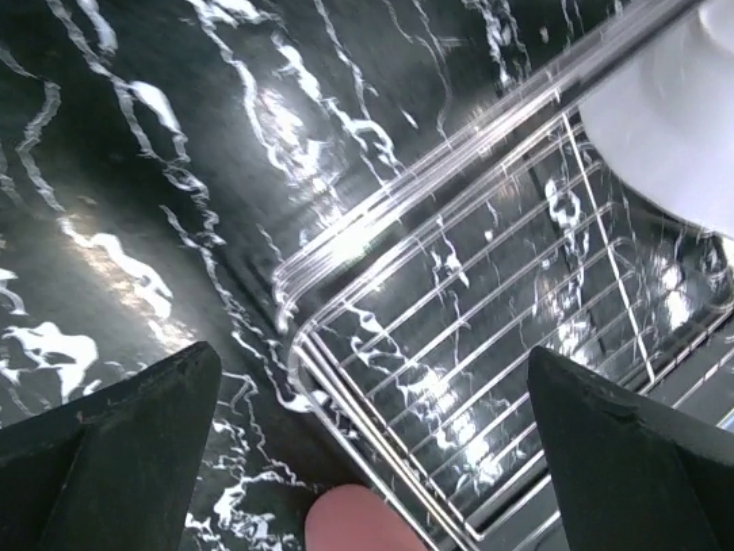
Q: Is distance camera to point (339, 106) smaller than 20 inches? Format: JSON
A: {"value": true}
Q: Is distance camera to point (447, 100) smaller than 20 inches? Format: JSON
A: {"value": true}
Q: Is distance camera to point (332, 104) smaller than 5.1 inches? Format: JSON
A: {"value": false}
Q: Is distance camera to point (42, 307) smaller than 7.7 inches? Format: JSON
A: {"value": false}
